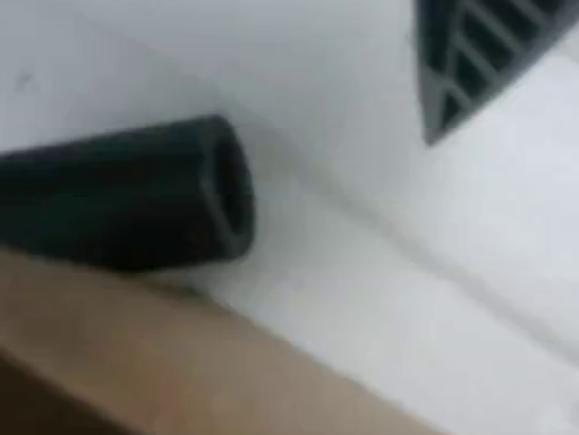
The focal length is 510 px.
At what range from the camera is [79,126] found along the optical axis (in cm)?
14.2

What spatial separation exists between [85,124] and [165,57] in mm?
28

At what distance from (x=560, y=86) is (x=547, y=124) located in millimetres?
11

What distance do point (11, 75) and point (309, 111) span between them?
0.261 feet

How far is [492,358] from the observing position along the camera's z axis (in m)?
0.138

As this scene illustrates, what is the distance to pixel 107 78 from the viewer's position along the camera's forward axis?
0.142m

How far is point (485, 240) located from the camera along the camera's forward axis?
139mm

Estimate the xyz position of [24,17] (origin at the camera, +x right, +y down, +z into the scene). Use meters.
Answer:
(-0.070, -0.053, 0.142)

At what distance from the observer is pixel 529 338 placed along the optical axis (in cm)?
13.8

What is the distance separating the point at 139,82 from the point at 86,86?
0.046 feet

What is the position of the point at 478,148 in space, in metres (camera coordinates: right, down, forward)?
(0.052, -0.019, 0.139)

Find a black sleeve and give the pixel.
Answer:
(116, 197)

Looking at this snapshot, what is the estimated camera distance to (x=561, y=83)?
139mm

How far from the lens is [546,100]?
0.455 feet

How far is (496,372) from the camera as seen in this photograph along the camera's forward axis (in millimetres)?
138
